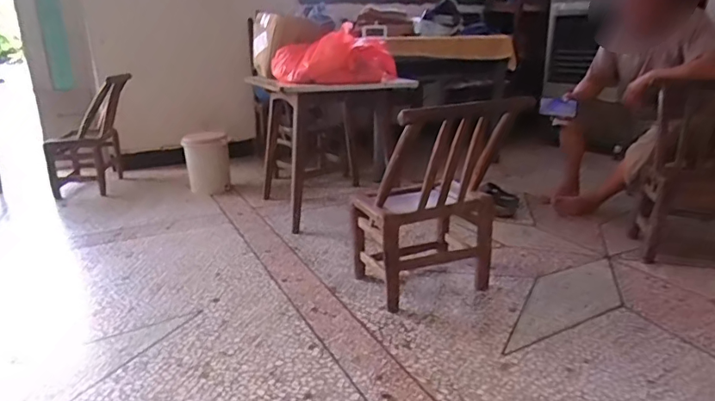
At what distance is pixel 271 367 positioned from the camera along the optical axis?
4.254 ft

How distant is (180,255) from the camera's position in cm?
201.2

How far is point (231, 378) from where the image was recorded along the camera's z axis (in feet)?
4.13

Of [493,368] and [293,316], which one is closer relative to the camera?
[493,368]

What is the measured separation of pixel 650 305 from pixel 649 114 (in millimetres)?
941

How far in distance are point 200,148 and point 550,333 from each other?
6.796 feet

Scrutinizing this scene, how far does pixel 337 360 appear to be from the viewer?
4.281 ft

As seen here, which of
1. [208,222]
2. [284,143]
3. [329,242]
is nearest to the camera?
[329,242]

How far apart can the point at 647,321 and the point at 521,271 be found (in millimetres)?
410

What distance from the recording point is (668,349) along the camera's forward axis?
1.32m

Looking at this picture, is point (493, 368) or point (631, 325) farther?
point (631, 325)

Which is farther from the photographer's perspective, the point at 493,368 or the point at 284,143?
the point at 284,143

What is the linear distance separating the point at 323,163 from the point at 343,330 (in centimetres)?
160.1

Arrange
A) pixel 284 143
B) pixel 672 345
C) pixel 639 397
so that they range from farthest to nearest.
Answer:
pixel 284 143 → pixel 672 345 → pixel 639 397

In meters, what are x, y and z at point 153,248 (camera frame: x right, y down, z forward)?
(-0.857, 0.201, 2.091)

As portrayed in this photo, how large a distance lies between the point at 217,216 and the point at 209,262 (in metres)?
0.55

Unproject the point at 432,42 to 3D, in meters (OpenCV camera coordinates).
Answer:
(0.343, -0.720, 2.264)

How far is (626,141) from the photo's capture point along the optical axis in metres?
2.34

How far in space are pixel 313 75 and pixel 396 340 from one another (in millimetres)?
1149

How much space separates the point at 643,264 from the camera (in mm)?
1771

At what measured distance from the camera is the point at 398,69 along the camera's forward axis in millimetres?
2382

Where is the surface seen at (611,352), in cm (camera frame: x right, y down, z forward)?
(67.7, 40.6, 132.7)

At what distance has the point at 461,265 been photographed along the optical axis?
1810 millimetres
